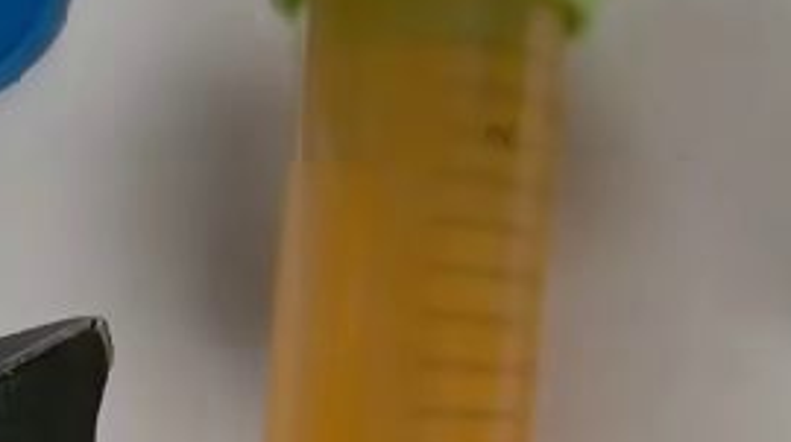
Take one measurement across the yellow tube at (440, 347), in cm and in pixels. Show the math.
True span ≈ 2.7 cm
Edges: (273, 330), (535, 358)
Apparent span = √((535 - 273)² + (358 - 330)²) = 263 px
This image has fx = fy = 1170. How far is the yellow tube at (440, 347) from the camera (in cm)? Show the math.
Distance from the camera = focal length × true span / apparent span = 1170 × 2.7 / 263 = 12.0 cm
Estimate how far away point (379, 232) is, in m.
0.12
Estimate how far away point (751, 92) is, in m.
0.14
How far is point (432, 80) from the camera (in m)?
0.12
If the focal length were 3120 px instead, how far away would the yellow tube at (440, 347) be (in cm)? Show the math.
Distance from the camera = focal length × true span / apparent span = 3120 × 2.7 / 263 = 32.0 cm
